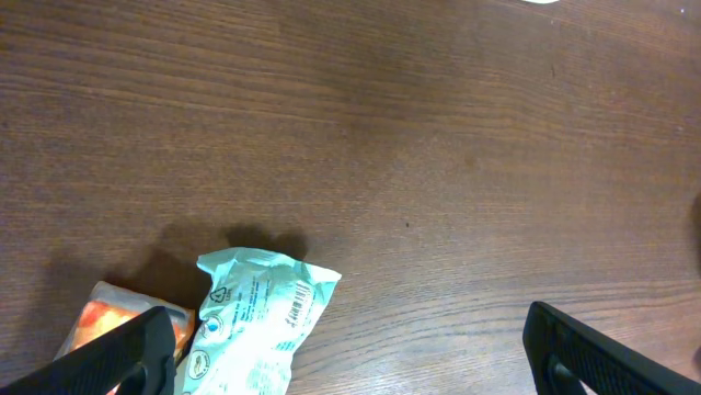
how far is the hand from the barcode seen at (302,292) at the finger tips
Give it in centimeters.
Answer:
The fingertips are 11.3cm from the barcode seen at (302,292).
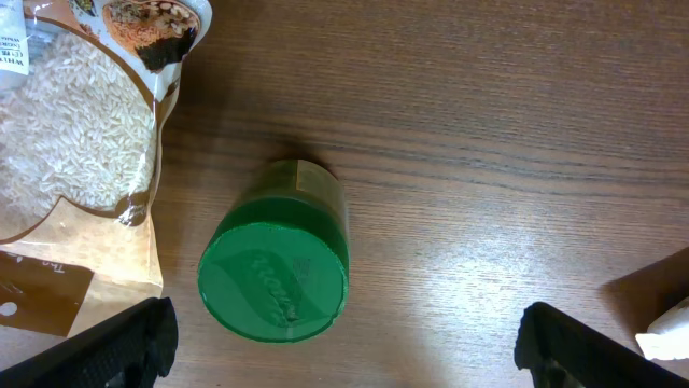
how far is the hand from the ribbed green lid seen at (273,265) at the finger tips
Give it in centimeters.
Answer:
The fingertips are 5.9cm from the ribbed green lid seen at (273,265).
